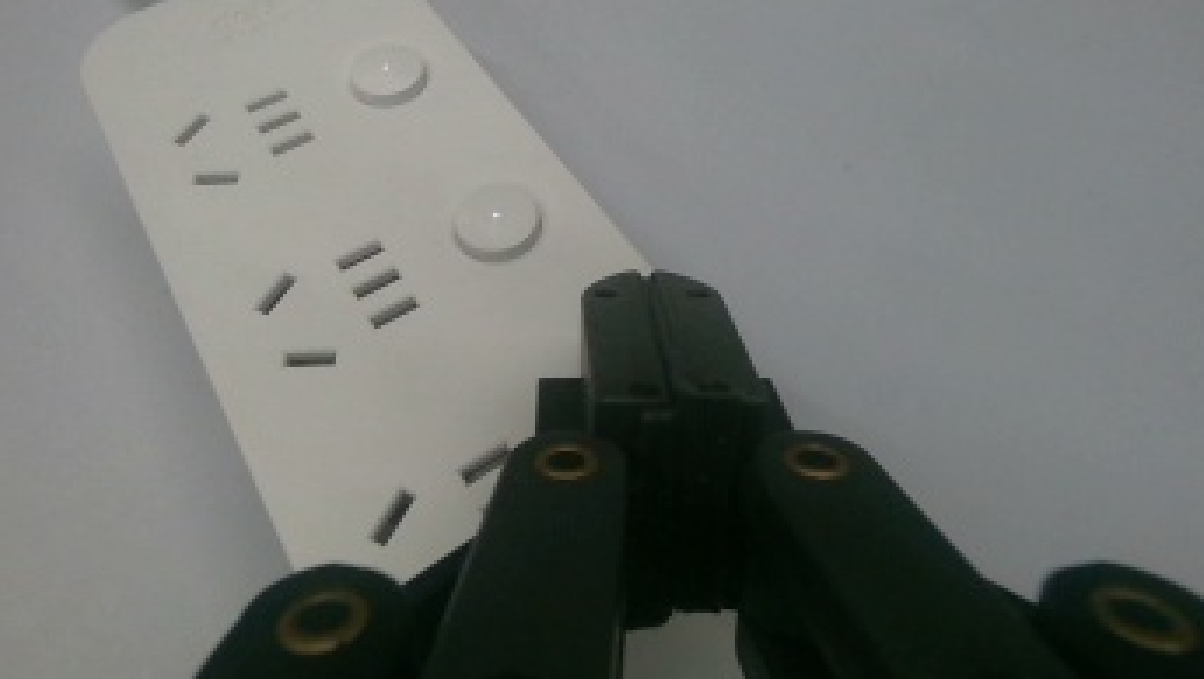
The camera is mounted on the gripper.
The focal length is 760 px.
I'm curious how wide the round button located at 498,215 is. In mm, please.

14

